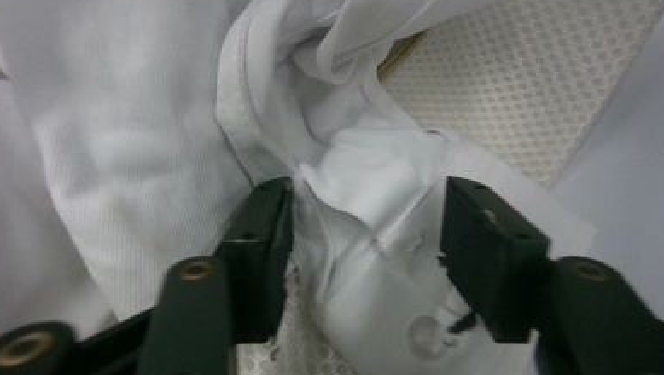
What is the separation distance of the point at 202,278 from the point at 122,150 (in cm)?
3.8

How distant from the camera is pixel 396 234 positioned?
9.3cm

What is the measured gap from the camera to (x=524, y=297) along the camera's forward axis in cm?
6.8

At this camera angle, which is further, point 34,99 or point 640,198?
point 640,198

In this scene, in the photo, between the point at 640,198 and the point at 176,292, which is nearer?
the point at 176,292

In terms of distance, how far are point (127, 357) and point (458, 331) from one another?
6.9cm

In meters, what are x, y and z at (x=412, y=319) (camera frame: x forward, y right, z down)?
(0.088, 0.019, 0.031)

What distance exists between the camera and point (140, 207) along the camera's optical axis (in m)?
0.084

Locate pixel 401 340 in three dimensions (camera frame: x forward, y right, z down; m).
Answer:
(0.087, 0.016, 0.036)

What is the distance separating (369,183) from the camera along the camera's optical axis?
0.097m

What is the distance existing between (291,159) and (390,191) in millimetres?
27

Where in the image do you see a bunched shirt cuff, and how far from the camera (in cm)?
[378,198], 9.5 cm

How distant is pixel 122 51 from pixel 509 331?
0.327 feet

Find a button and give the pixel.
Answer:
(424, 334)

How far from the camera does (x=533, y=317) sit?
0.068 metres

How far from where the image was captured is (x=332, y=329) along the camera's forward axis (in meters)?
0.088

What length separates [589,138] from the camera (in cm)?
14.1

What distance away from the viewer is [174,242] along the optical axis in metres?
0.089
